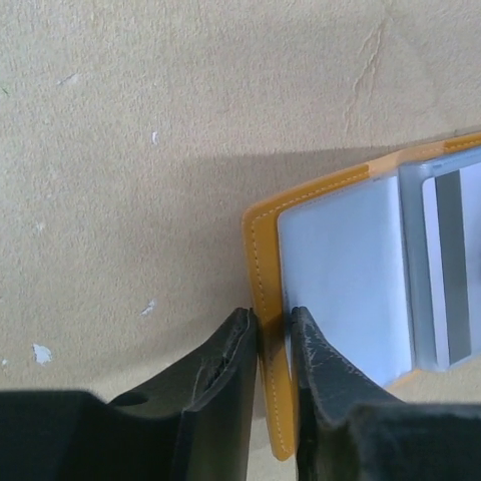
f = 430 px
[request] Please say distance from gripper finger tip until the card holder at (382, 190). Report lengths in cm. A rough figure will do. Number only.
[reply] 6
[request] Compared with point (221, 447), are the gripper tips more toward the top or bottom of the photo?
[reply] top
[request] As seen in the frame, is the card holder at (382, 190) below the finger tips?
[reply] no
